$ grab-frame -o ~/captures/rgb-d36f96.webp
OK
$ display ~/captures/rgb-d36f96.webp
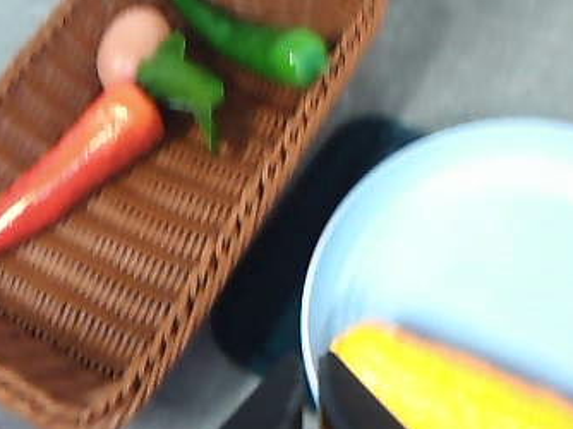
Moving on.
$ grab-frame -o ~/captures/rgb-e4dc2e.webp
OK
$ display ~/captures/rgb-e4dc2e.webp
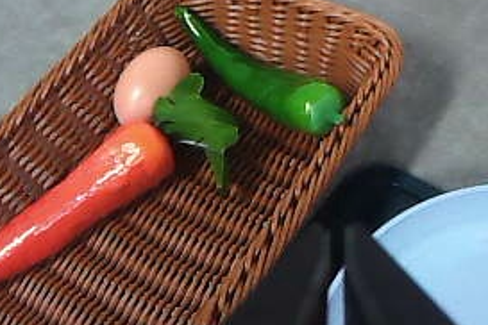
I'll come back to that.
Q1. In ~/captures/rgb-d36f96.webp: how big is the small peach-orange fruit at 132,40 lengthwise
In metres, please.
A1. 0.056 m

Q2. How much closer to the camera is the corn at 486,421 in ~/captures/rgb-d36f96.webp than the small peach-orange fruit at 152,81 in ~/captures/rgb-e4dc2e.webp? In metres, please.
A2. 0.160 m

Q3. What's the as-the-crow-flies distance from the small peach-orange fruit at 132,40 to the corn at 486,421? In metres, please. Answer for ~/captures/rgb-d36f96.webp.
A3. 0.291 m

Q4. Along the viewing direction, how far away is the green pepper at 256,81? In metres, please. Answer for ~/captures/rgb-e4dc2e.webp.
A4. 0.483 m

